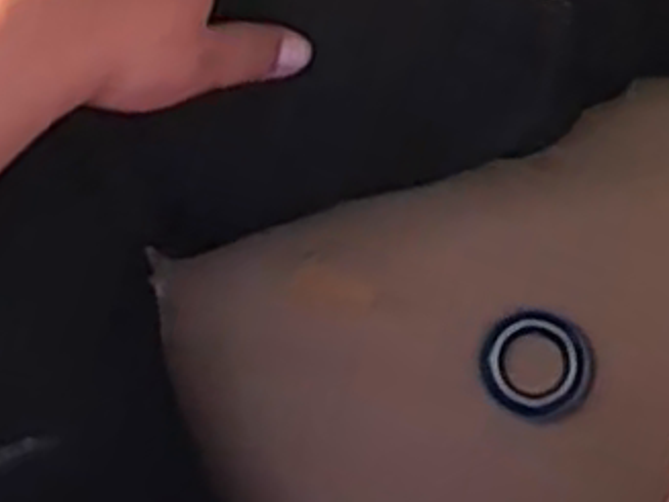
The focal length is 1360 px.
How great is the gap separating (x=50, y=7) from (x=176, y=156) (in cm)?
10.9

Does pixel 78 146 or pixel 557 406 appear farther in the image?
pixel 557 406

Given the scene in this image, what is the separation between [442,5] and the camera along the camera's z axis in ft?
2.118

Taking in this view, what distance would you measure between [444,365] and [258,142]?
168 millimetres

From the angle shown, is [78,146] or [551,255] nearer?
[78,146]

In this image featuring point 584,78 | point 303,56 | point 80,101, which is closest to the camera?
point 80,101

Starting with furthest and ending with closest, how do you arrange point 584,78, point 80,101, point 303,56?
point 584,78 → point 303,56 → point 80,101

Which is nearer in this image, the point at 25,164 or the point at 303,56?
the point at 25,164

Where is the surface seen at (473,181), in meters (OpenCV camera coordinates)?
(0.074, -0.037, 0.723)

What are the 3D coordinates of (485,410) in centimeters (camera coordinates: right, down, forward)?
(8.1, 8.4, 72.8)

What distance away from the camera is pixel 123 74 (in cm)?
54.6

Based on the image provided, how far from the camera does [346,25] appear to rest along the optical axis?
2.069ft

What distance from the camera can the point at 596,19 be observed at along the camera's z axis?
677mm

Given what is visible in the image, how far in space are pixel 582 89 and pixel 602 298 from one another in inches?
4.54

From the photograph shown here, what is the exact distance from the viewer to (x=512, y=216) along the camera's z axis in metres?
0.727

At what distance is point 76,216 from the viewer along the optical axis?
568 mm

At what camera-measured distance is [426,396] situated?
2.367ft

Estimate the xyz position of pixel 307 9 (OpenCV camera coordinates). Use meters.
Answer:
(-0.012, -0.111, 0.619)

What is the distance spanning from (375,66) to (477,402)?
19.4cm

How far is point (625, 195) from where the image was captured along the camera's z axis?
2.414ft

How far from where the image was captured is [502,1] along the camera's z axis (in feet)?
2.150

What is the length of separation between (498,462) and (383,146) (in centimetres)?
18.0

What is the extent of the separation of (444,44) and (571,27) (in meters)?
0.067
